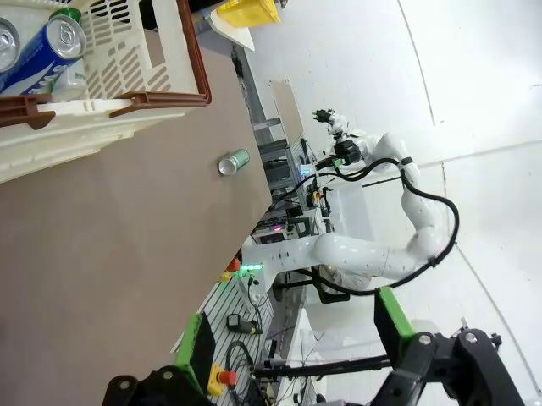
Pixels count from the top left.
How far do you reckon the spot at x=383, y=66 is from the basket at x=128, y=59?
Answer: 4.36 metres
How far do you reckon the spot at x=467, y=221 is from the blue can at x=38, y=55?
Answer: 5.16 metres
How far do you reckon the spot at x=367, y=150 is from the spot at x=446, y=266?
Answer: 3.30 metres
